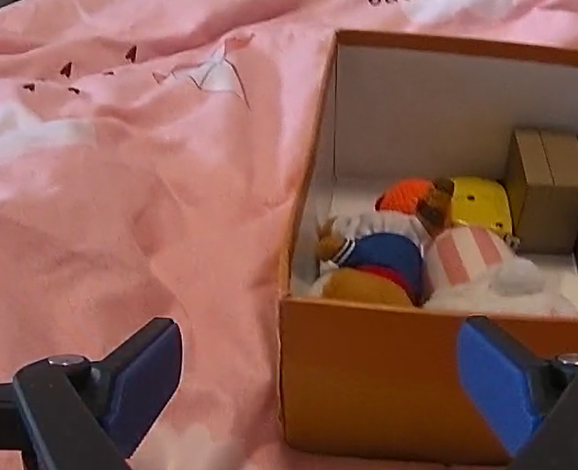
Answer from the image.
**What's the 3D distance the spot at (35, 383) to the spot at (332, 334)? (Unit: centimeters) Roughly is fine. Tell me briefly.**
I get 16 cm.

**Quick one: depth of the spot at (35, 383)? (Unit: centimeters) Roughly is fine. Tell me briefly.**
Somewhere near 10 cm.

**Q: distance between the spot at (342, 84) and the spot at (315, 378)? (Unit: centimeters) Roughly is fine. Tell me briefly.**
My estimate is 21 cm.

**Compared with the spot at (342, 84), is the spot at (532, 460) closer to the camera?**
yes

